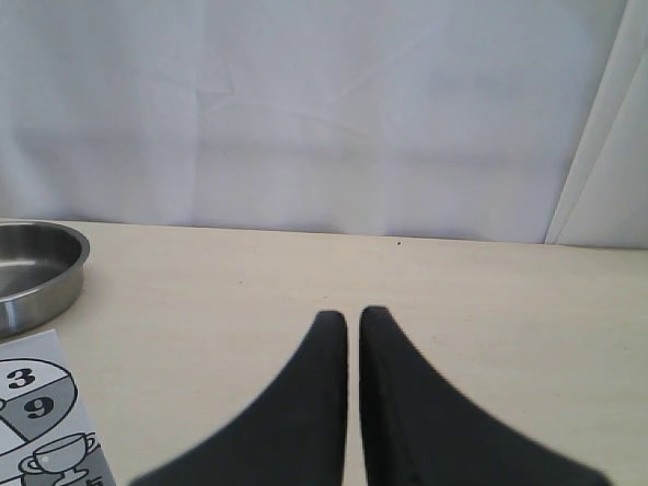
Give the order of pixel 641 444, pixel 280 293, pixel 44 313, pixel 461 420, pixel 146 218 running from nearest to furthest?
pixel 461 420 < pixel 641 444 < pixel 44 313 < pixel 280 293 < pixel 146 218

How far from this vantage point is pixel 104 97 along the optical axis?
0.64 m

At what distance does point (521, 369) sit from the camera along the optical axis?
477 millimetres

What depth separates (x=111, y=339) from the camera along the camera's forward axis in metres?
0.48

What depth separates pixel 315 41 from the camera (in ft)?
2.01

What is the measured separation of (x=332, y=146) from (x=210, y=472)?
0.63 meters

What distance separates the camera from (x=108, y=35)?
0.61 metres

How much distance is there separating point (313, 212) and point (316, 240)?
39 mm

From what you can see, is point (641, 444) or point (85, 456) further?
point (641, 444)

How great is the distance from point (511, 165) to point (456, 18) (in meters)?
0.20

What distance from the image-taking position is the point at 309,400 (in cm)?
7.9

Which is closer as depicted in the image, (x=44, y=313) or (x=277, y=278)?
(x=44, y=313)

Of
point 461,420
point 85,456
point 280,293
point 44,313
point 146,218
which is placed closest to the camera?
point 461,420

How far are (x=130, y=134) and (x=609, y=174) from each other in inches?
23.58

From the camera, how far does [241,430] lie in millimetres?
71

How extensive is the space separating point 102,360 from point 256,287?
173mm

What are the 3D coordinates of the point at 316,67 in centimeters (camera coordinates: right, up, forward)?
(-0.8, 20.6, 62.6)

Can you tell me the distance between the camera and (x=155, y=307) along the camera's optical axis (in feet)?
1.75

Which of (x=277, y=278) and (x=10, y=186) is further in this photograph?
(x=10, y=186)

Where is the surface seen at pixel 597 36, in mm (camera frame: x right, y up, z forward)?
(313, 237, 612)

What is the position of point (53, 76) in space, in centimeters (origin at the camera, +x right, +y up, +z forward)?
(-31.5, 19.4, 63.0)

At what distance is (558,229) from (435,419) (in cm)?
72.0

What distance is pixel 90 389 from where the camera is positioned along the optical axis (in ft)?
1.38
